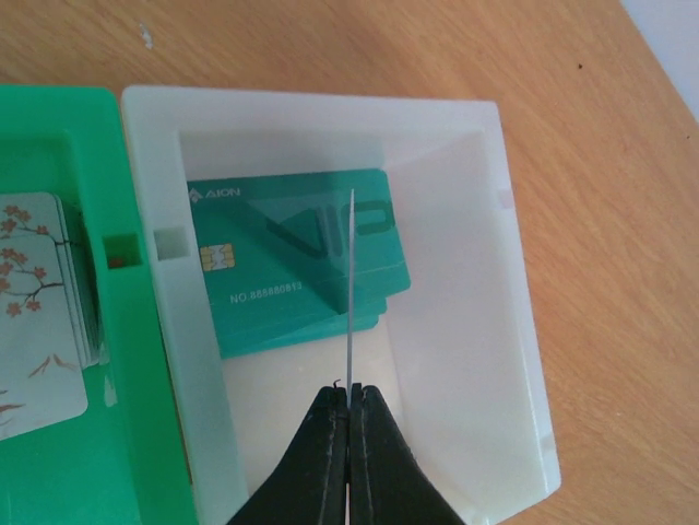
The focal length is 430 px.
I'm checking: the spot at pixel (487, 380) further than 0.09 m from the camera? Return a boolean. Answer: True
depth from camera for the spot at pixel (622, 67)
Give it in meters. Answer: 0.350 m
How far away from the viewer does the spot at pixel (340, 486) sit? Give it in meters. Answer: 0.063 m
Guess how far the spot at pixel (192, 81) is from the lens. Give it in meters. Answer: 0.175 m
